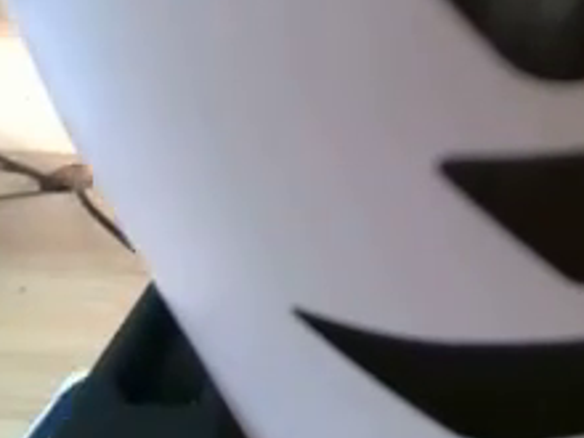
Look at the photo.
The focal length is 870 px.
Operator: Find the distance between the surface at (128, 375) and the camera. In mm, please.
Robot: 90
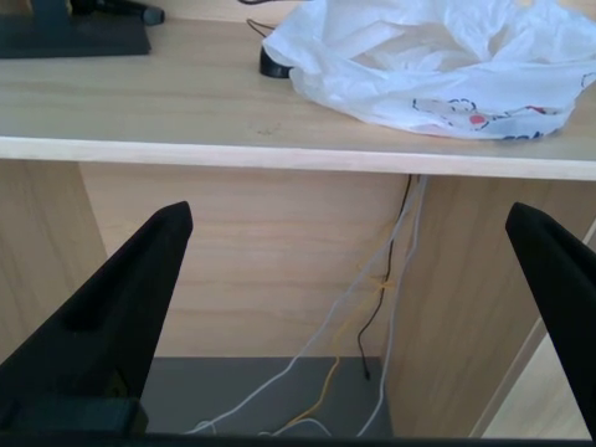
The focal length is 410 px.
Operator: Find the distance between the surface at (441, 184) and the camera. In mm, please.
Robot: 750
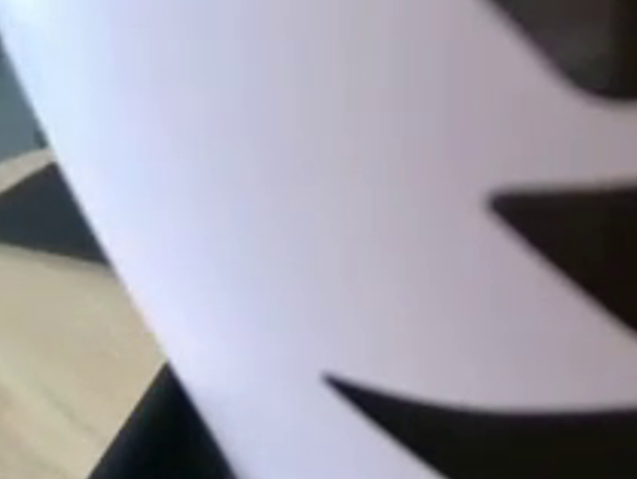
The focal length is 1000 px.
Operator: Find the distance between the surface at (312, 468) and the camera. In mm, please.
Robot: 62
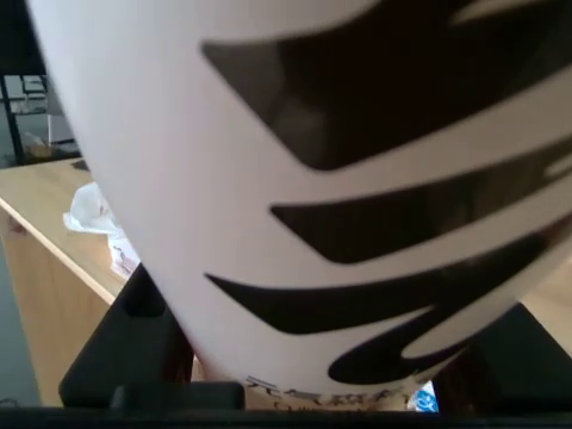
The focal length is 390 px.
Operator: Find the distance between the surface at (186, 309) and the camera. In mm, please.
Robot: 66
